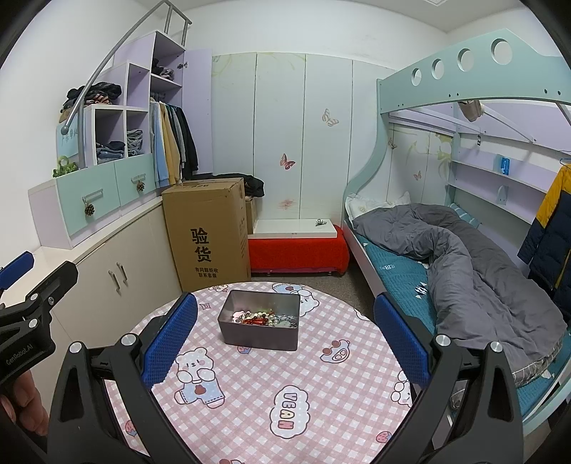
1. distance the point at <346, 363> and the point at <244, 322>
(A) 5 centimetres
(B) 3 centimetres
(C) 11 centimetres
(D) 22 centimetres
D
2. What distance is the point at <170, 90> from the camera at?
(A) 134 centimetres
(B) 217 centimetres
A
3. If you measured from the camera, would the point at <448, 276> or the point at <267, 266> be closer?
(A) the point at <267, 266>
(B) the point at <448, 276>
B
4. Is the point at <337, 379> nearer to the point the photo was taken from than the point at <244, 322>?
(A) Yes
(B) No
A
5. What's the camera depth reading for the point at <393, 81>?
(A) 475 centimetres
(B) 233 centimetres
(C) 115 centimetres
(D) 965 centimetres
C
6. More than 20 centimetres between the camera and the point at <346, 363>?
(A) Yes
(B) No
A
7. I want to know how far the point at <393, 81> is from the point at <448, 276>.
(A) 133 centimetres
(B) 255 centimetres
A
